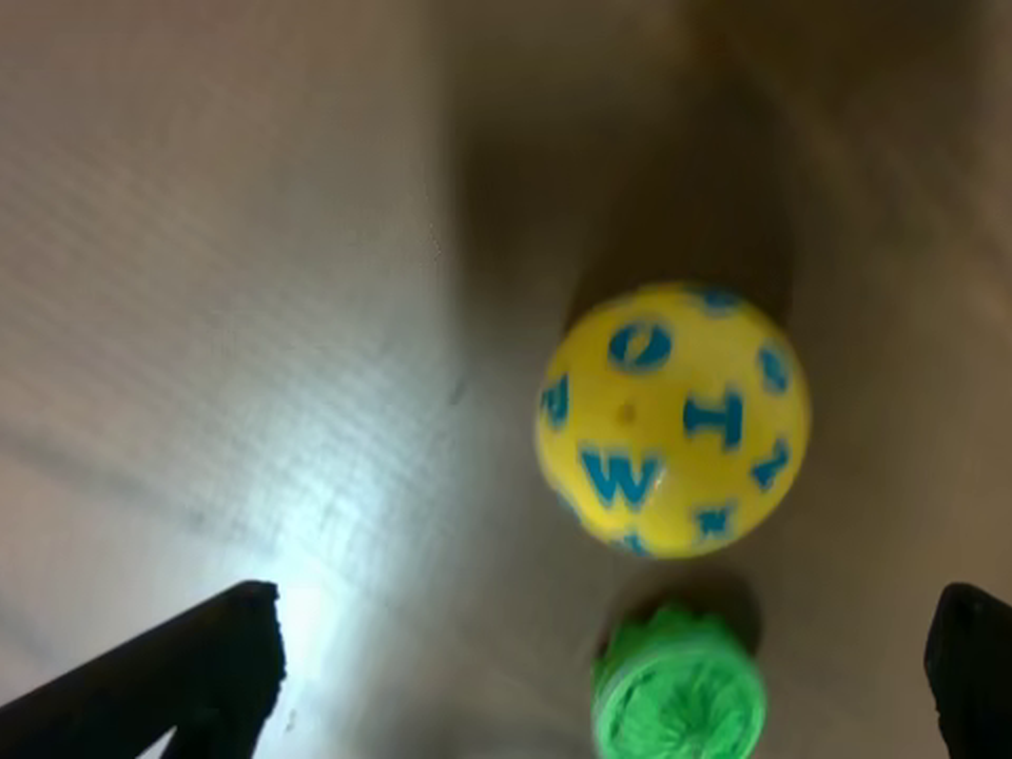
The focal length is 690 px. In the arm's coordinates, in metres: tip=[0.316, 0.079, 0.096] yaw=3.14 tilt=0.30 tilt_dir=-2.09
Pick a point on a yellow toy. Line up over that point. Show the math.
Yellow toy: at (671, 422)
Going straight down, the gripper lands at: (535, 424)
Offset right in the picture ≈ 0.025 m
Offset up in the picture ≈ 0.014 m
Picture right, in the arm's axes = (cos(yaw), sin(yaw)) = (cos(3.14), sin(3.14)) = (-1.000, 0.002)
Picture up, in the arm's axes = (-sin(yaw), cos(yaw)) = (-0.002, -1.000)
Move = offset right × picture right + offset up × picture up = 0.025 × (-1.000, 0.002) + 0.014 × (-0.002, -1.000) = (-0.025, -0.014) m
Goal = tip + move = (0.316, 0.079) + (-0.025, -0.014) = (0.291, 0.065) m
Distance to move = √((-0.025)² + (-0.014)²) = 0.029 m
Already lined up (within 0.02 m)? 0.029 ≥ 0.02, so no
